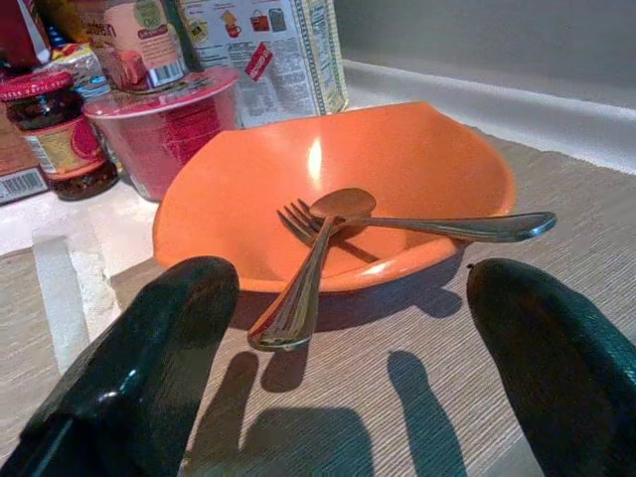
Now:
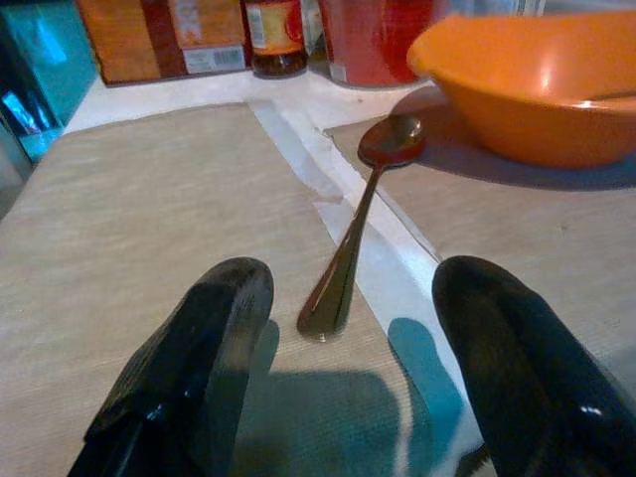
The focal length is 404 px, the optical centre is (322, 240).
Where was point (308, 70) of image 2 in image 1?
[119, 180]
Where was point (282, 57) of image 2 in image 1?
[81, 176]
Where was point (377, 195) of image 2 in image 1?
hidden
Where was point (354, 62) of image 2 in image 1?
[150, 178]
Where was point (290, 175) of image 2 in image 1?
[52, 365]
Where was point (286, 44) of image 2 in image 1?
[80, 164]
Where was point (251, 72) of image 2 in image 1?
[54, 193]
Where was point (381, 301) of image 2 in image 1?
out of view
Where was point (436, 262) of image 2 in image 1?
out of view
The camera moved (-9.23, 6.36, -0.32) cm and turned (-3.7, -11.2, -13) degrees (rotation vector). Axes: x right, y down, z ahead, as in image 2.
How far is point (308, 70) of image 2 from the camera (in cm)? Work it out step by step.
Same point in image 1: (119, 180)
Lens distortion: small
Corrected for the turn = (119, 180) rotated by (3.7, 11.2, 13) degrees = (227, 125)
Parallax in x = 227 - 308 = -81 px
Pixels from centre = 227 - 322 = -95 px
Depth = (focal length × move right - pixels from centre × move ahead) / parallax = (404 × (-9.23) - (-95) × (-0.32)) / (-81) = (-3728.92 - 30.4) / (-81) = -3759.32 / (-81) = 46.4 cm
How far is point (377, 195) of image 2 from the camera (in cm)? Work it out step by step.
Same point in image 1: hidden, so can't triangulate
Depth by eye ≈ 22.5 cm
